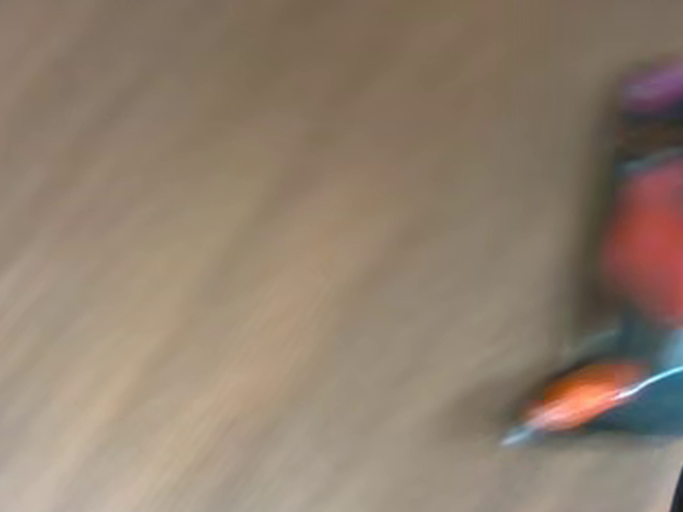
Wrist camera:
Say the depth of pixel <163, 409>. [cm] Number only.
27.3

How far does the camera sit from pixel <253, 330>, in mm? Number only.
274

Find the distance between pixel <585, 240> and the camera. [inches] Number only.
10.0

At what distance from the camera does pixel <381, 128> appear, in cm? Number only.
28.8

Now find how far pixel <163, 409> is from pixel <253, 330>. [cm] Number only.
4.6

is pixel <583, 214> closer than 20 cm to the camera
No.

